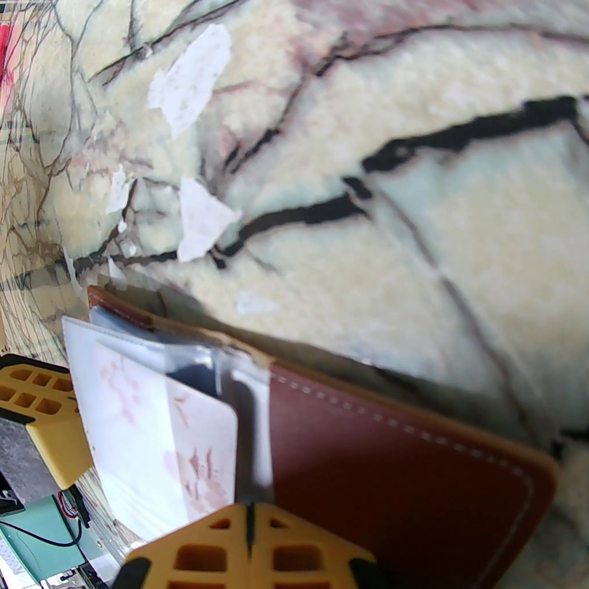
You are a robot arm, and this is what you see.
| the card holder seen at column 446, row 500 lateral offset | Right by 2.9 cm. |
